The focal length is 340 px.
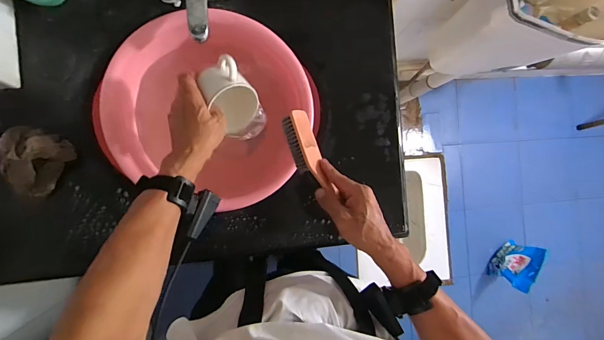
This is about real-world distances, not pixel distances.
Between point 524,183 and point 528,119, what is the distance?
28.7 centimetres

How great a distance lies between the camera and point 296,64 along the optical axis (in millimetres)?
599

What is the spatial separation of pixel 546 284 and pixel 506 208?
38.9cm

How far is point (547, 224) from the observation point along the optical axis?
1.44m

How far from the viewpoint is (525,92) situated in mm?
1469

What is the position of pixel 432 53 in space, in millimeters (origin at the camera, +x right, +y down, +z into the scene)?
(334, -297, 851)

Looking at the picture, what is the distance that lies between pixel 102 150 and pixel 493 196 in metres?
1.52

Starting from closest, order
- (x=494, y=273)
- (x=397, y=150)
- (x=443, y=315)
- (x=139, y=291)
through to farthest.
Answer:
(x=139, y=291) → (x=443, y=315) → (x=397, y=150) → (x=494, y=273)

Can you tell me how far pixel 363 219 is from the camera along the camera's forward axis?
17.66 inches

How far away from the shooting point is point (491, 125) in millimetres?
1492

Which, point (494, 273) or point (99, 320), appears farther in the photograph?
point (494, 273)

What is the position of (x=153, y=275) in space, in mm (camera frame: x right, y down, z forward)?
(-164, 117, 375)

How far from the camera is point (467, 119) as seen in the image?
1476mm

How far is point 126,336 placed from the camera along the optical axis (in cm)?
32.1

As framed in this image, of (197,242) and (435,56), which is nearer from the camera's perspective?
(197,242)

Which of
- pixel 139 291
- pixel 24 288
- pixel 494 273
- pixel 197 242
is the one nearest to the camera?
pixel 139 291

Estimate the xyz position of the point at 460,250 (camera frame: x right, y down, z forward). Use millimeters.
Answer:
(702, 356, 1458)

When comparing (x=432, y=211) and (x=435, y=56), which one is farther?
(x=432, y=211)

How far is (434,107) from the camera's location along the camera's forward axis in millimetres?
1451

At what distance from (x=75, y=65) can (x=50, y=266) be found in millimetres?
325

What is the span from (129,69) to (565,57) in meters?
1.08

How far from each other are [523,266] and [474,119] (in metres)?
0.64

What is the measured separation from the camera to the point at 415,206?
1.47 meters
